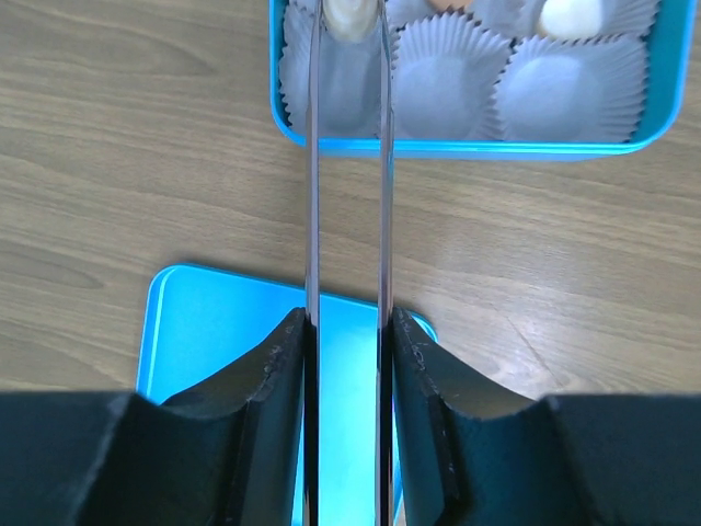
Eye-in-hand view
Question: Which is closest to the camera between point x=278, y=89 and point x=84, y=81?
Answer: point x=278, y=89

